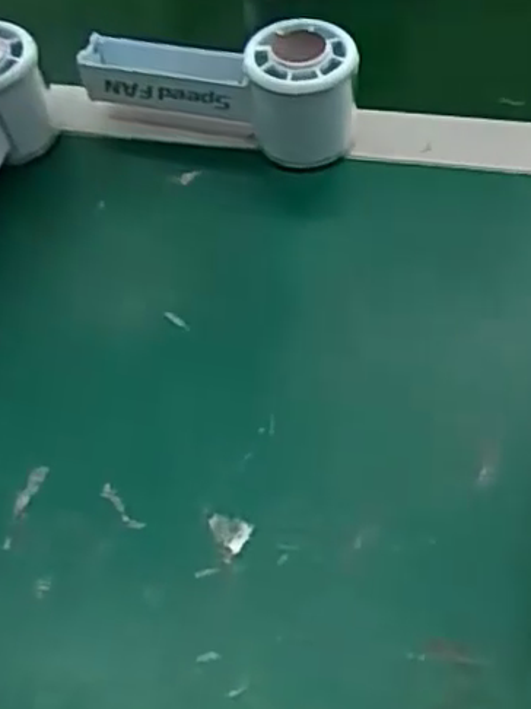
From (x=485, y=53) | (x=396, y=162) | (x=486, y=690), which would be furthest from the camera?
(x=485, y=53)

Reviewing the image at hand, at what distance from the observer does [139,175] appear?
19.18 inches

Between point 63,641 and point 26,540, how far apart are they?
4.6 cm

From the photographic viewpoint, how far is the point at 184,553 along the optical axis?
0.365m

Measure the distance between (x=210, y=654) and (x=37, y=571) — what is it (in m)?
0.079

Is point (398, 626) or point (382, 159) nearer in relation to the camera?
point (398, 626)

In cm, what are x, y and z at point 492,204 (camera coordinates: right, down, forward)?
(11.9, -7.9, 45.1)

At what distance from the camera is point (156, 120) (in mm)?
505

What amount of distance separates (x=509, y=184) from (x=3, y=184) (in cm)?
27.6

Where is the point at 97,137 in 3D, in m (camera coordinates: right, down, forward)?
(-0.096, -0.124, 0.502)

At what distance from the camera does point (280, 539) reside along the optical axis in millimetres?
363

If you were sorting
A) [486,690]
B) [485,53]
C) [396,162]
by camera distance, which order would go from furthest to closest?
1. [485,53]
2. [396,162]
3. [486,690]

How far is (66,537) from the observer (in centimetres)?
37.5

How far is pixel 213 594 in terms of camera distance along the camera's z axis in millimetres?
355

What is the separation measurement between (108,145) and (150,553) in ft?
0.798

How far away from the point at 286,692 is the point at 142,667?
5.5 cm

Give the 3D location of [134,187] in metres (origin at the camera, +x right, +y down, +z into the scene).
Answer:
(-0.071, -0.092, 0.483)

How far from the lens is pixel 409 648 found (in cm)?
33.6

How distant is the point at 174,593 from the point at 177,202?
0.213 meters

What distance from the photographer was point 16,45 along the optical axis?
467mm

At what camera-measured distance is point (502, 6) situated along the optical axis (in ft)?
2.529

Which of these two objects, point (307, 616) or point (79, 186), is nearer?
point (307, 616)

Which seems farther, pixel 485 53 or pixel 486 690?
pixel 485 53
